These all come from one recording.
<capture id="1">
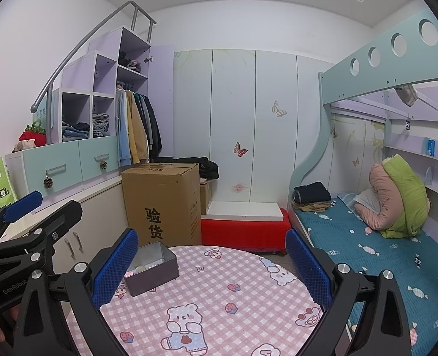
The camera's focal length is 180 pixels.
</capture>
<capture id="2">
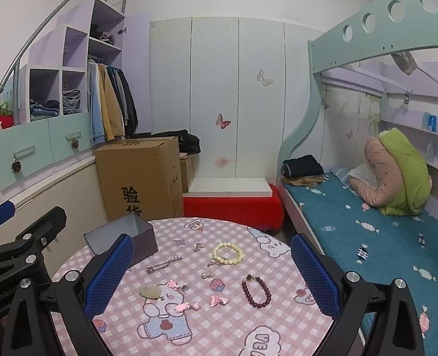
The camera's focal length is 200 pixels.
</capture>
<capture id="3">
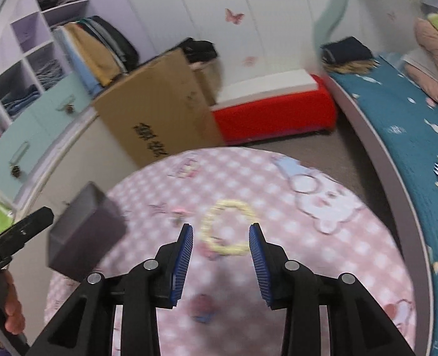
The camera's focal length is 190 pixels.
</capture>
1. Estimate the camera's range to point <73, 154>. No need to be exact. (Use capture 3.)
In camera coordinates, point <73, 154> has a depth of 71 cm.
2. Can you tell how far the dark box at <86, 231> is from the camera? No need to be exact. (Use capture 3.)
The dark box at <86, 231> has a depth from the camera of 21 cm.
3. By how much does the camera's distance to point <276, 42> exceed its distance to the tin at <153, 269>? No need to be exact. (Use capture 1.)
From the camera, point <276, 42> is more distant than the tin at <153, 269> by 98 cm.
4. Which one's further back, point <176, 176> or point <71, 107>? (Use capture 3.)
Comparing point <176, 176> with point <71, 107>, the object at greater depth is point <71, 107>.
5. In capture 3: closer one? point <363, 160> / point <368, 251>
Of the two, point <363, 160> and point <368, 251>, the one nearest the camera is point <368, 251>.
